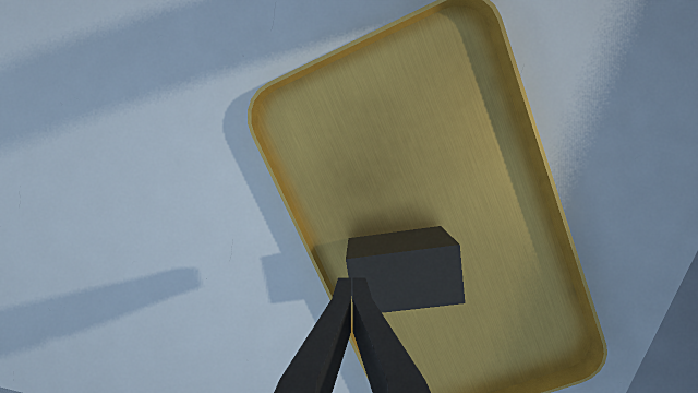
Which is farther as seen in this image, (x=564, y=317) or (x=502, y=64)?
(x=564, y=317)

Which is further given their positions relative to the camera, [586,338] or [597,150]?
[586,338]

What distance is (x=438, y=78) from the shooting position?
204 mm

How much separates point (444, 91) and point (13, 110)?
343mm

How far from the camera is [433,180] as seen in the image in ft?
0.711

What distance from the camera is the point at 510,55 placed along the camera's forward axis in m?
0.187

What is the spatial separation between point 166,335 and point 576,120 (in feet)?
1.272

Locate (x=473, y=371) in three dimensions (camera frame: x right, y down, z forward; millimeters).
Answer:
(110, 154, 244)

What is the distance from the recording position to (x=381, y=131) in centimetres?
21.2

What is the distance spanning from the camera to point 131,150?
226 millimetres

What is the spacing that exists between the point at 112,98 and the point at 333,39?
7.09 inches

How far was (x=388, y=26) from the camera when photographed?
187 mm

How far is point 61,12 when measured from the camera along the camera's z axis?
210mm

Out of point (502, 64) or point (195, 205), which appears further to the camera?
point (195, 205)

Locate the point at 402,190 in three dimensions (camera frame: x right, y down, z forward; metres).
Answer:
(0.043, -0.005, 0.219)

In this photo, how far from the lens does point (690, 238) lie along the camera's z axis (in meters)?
0.219

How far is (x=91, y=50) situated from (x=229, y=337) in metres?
0.260
